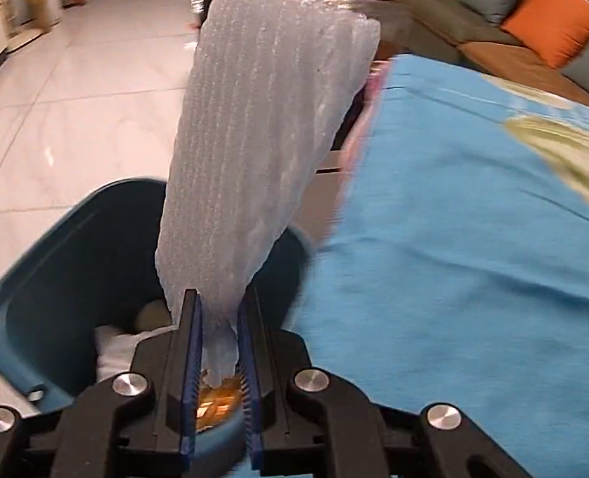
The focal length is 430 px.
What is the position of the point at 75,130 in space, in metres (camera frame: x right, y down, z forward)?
(-0.906, -0.447, 1.593)

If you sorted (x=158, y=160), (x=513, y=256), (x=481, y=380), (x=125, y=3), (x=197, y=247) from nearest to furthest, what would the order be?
(x=197, y=247)
(x=481, y=380)
(x=513, y=256)
(x=158, y=160)
(x=125, y=3)

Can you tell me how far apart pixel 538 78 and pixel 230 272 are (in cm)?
176.0

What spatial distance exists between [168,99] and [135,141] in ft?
1.20

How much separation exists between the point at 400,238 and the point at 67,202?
1.31 metres

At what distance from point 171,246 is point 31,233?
1.28m

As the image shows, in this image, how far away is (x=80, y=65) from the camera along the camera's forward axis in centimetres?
208.2

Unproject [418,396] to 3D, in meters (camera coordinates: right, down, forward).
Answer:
(0.056, 0.070, 0.176)

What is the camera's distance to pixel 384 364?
0.19 meters

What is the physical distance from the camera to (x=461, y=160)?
0.31 m

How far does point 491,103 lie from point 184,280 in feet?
1.27

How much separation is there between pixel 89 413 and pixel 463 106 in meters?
0.41

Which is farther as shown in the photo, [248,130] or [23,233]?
[23,233]

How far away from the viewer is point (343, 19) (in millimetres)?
87

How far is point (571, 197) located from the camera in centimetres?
29.6

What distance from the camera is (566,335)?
204mm

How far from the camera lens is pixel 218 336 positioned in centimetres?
12.9

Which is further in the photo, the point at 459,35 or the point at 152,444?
the point at 459,35

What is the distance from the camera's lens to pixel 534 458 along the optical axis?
0.15m

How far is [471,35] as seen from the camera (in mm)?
1672

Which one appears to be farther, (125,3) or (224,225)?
(125,3)

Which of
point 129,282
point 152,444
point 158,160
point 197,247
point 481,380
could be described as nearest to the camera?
point 152,444

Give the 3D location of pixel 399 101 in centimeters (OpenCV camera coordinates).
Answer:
(9.8, -12.0, 36.7)
